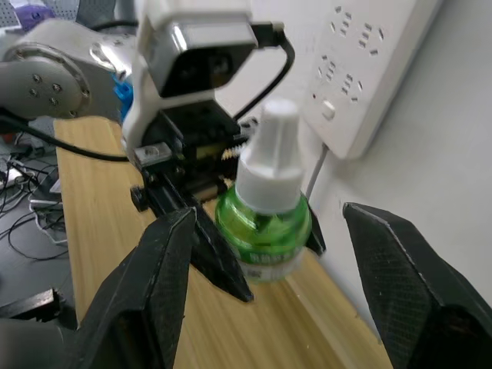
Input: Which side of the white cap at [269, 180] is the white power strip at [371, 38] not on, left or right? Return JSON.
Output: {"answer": "left"}
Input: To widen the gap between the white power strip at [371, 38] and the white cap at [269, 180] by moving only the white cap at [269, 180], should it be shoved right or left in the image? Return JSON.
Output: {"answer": "left"}
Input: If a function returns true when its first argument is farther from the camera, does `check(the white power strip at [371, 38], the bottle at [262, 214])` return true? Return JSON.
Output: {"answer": "yes"}
